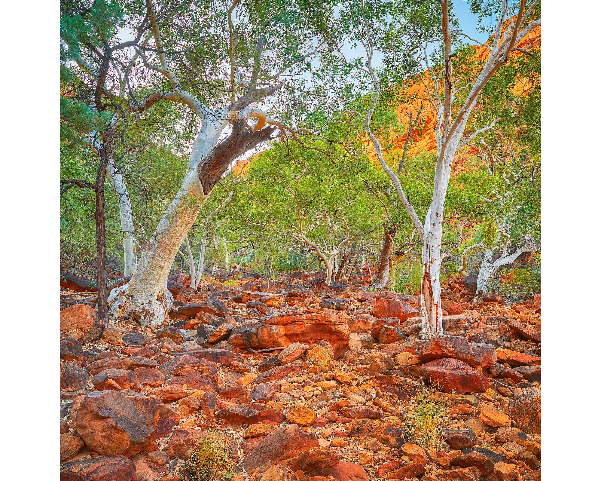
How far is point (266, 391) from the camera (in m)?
3.170
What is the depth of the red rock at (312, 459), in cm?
210.7
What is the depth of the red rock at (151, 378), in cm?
328.3
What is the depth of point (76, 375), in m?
2.928
